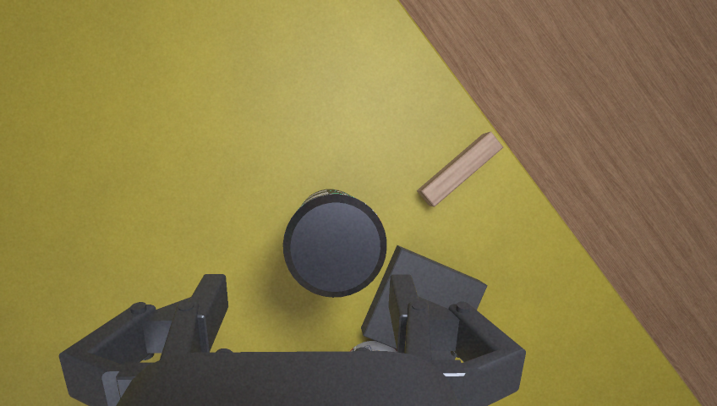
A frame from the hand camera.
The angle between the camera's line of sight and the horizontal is 84 deg.
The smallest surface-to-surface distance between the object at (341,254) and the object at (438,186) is 4.9 cm.
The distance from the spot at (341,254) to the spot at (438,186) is 14.5 cm.
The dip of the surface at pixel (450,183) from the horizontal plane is 0 deg.
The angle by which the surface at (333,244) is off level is 0 deg.
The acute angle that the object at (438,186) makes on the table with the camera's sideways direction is 40 deg.
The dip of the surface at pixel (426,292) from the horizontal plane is 0 deg.
